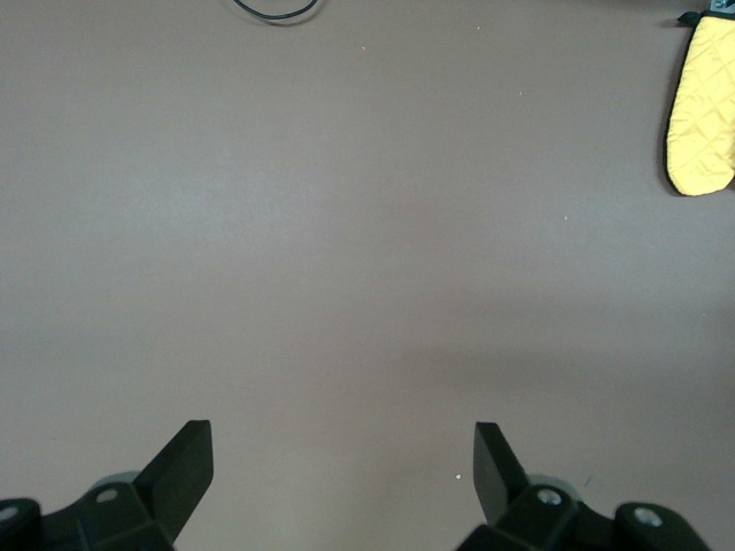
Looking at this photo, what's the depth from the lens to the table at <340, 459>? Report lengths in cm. 62.9 centimetres
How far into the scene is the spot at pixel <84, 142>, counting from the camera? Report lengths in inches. 23.5 inches
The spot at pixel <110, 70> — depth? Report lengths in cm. 59.1 centimetres
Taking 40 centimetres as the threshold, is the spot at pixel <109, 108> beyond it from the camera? yes
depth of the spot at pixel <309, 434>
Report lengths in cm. 62.6 centimetres
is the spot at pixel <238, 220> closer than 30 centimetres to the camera no
